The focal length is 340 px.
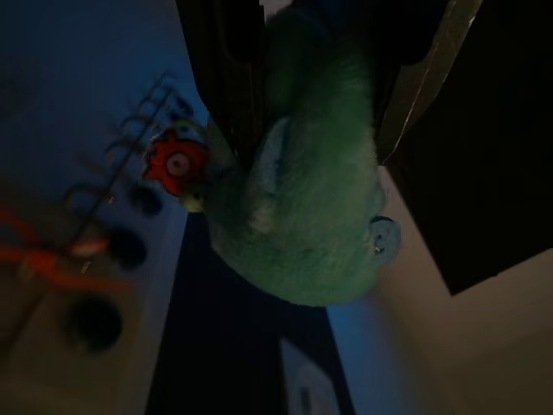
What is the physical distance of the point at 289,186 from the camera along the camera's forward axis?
78mm

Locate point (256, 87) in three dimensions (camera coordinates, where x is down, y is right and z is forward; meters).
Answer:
(-0.027, -0.005, 0.074)

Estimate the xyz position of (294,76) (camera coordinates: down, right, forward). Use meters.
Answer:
(-0.030, 0.004, 0.076)

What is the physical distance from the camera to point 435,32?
6.4 cm

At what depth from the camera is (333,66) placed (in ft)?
0.237

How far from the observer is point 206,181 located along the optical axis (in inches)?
4.19

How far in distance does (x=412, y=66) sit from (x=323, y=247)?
0.147ft

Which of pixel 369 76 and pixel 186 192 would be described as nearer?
pixel 369 76

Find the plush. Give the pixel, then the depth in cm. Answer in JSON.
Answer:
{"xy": [302, 199], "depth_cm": 7.8}

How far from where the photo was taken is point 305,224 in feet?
0.268

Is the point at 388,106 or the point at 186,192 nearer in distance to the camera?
the point at 388,106

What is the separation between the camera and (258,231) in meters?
0.087

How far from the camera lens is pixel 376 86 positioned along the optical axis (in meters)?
0.074

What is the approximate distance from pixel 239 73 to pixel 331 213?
1.44 inches

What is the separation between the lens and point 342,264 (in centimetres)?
9.1

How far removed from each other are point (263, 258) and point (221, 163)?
0.028 m

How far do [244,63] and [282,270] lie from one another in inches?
2.01
